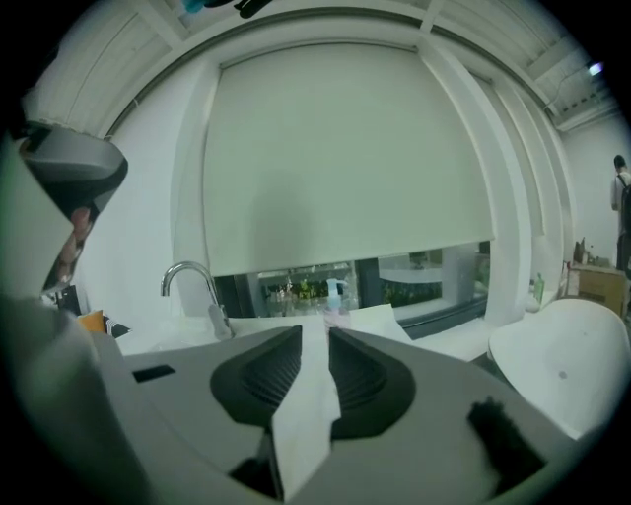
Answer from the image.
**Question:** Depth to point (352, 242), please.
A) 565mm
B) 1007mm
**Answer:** A

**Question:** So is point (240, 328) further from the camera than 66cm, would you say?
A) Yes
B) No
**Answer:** B

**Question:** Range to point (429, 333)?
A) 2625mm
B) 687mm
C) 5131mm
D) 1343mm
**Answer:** B

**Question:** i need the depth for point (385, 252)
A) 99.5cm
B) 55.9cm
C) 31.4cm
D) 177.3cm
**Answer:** B

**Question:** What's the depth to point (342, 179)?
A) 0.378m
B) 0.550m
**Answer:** B

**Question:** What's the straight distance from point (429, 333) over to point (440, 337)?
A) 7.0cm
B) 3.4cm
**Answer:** A

